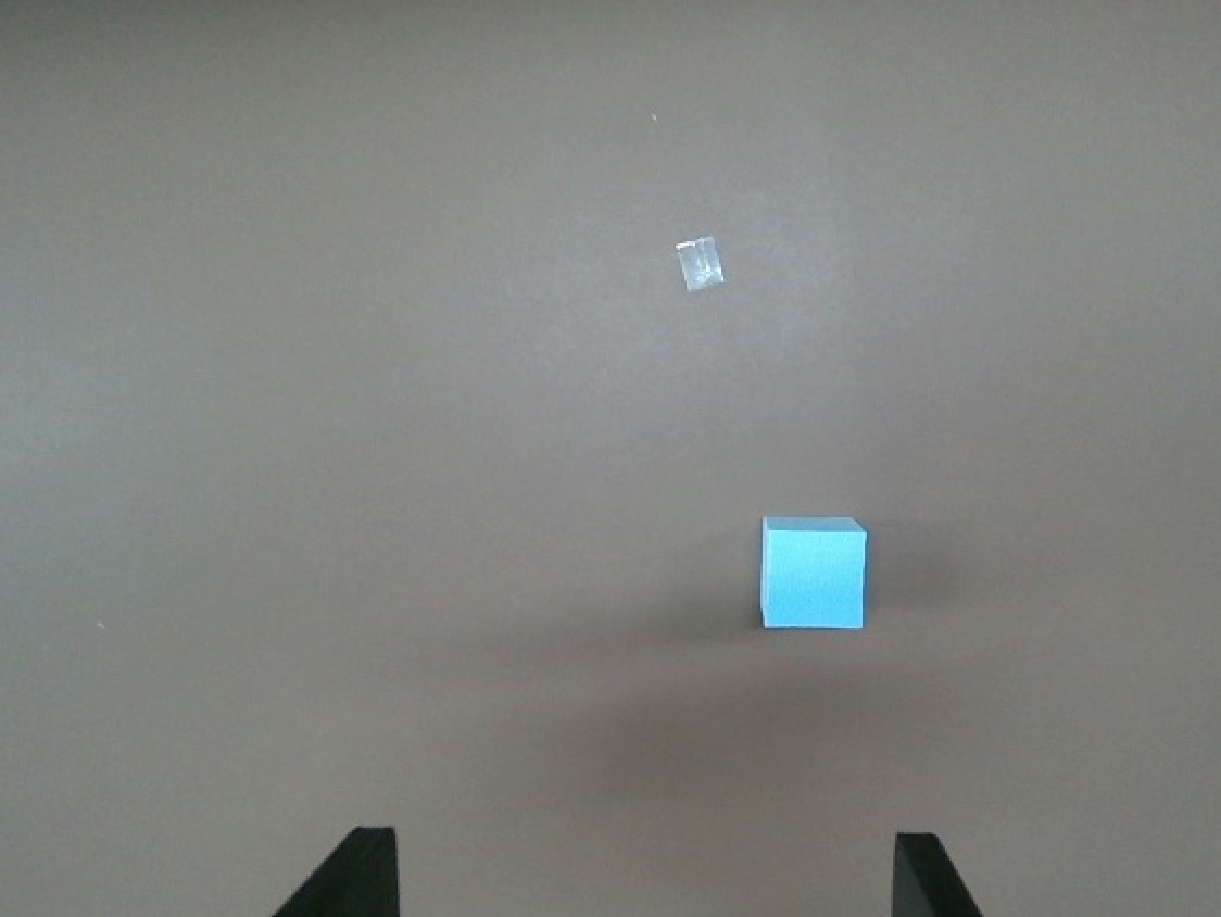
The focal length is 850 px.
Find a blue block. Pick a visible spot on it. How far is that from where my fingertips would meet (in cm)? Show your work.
Where the fingertips would meet: at (649, 849), depth ~ 16.4 cm
Blue block: at (813, 555), depth ~ 49.4 cm
Ahead = object depth - fingertip depth = 49.4 - 16.4 = 33.0 cm
Right of the fingertips ~ 7.6 cm
Down from the fingertips ~ -4.8 cm
Total distance = sqrt(ahead**2 + right**2 + down**2) = sqrt(33.0**2 + 7.6**2 + (-4.8)**2) = 34.2 cm
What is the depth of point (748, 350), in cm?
52.8
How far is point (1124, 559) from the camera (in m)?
0.543
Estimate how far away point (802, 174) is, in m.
0.512
